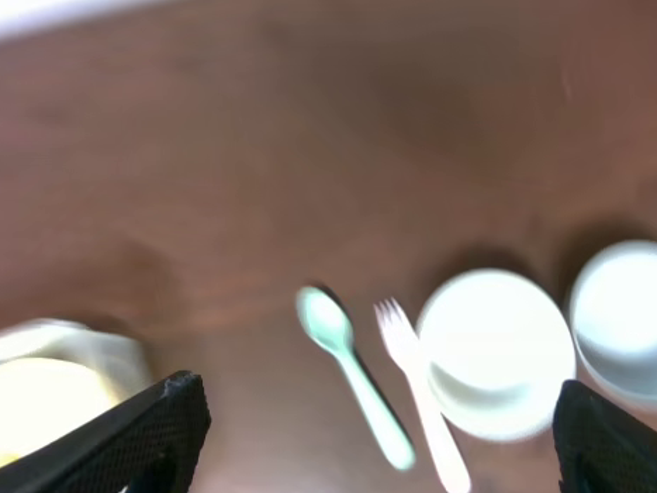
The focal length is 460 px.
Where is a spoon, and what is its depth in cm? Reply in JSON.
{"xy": [324, 319], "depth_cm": 38.9}
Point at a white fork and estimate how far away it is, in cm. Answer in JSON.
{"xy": [398, 334], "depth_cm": 39.2}
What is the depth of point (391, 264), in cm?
40.7
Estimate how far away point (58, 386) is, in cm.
32.6
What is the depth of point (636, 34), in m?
0.454
